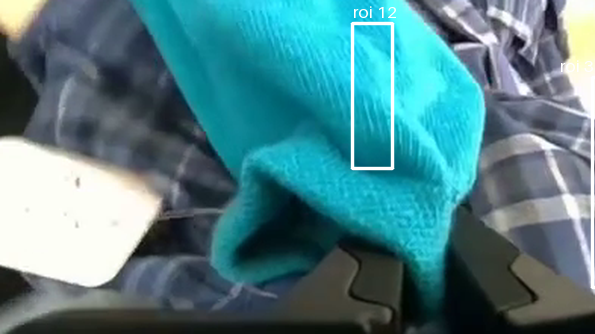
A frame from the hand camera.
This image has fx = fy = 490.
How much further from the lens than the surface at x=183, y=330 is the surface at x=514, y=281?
0.026 m
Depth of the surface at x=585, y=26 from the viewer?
0.454 m
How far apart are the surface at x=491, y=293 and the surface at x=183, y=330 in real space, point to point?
0.042 m
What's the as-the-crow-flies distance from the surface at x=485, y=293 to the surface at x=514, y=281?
0.004 m
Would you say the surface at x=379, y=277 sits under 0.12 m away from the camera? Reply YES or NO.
YES
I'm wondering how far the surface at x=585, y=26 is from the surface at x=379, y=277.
0.502 m
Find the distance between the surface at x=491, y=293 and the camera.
0.062 m
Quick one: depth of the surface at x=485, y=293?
0.062 m
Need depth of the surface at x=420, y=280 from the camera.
0.078 m
